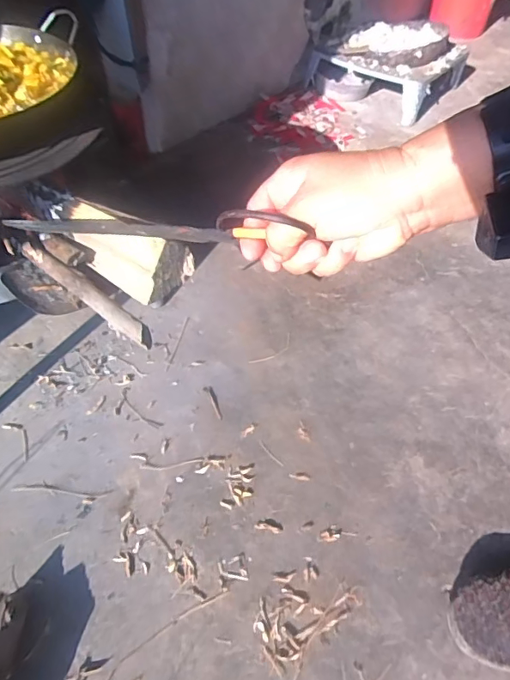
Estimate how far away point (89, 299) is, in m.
0.63
